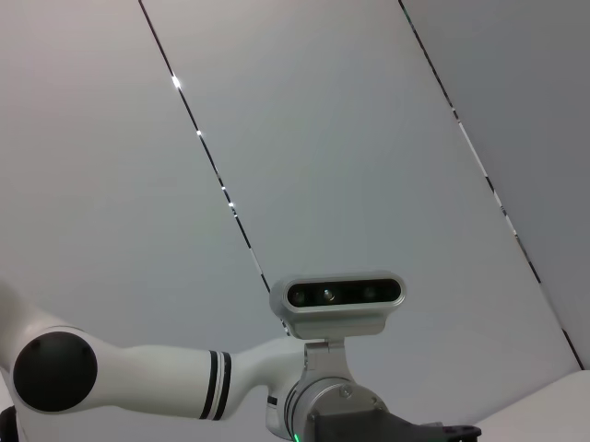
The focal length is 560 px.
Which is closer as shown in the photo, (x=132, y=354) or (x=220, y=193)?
(x=132, y=354)

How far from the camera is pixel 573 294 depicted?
0.83m

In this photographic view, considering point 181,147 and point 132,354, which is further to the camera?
point 181,147

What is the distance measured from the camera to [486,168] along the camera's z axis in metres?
0.91

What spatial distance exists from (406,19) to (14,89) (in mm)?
640

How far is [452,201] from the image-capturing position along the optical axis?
35.85 inches

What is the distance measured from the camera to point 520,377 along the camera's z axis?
878mm

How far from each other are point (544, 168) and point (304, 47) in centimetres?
42.4

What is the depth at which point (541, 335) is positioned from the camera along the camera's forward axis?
89.0 centimetres

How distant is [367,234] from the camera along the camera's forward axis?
35.23 inches

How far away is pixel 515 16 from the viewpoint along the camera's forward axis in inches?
27.45

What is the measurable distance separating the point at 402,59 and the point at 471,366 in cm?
51.0

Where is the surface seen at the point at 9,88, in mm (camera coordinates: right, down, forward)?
(-453, -208, 876)

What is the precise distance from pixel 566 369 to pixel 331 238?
0.42m

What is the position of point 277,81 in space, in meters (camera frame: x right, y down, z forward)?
(-0.040, -0.232, 0.920)

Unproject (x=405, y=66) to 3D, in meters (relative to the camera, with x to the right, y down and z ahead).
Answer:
(0.174, -0.261, 0.937)

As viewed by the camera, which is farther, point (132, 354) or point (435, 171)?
point (435, 171)

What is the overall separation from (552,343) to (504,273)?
0.13m

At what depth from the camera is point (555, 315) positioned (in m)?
0.89

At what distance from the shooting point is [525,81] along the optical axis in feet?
2.39

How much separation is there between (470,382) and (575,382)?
15.0cm
